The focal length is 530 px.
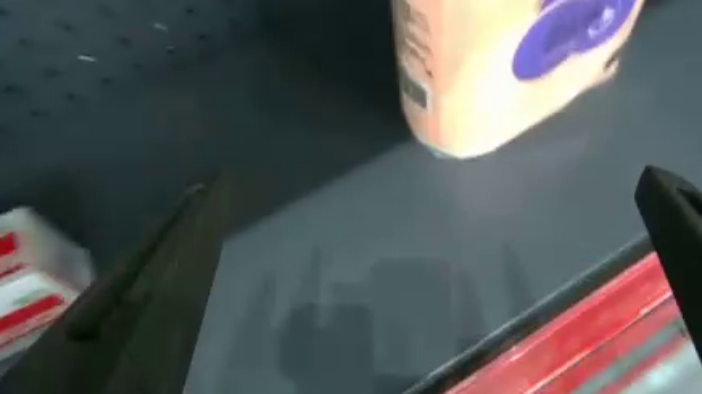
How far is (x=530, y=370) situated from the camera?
0.869ft

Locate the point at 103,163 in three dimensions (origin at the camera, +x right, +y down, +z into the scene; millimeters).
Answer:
(-171, -23, 386)

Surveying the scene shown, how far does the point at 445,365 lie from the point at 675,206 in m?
0.184

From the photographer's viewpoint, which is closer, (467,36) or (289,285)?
(467,36)

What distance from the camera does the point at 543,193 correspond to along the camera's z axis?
30.6 cm

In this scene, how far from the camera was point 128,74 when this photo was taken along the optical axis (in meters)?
0.407

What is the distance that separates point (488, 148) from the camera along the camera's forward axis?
32.5 centimetres

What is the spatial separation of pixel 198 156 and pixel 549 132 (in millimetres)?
235

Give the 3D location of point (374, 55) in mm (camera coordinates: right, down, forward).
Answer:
(18, -105, 395)

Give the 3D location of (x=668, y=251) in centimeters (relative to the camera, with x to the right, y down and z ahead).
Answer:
(6.7, 1.2, 10.5)

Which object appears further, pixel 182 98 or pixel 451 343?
pixel 182 98

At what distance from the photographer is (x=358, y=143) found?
1.156 feet

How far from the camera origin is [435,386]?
0.262 m

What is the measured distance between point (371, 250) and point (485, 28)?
139 mm

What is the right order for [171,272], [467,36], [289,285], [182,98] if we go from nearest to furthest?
[171,272], [467,36], [289,285], [182,98]

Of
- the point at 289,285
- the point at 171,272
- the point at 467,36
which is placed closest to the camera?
the point at 171,272

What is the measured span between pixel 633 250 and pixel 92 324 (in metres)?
0.275

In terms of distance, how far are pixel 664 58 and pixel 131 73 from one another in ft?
1.254

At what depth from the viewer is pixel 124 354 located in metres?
0.080

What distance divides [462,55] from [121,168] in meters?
0.252

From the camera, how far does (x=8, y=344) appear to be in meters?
0.301

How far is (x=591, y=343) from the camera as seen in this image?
268 mm

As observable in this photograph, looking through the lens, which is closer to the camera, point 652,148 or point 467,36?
point 467,36
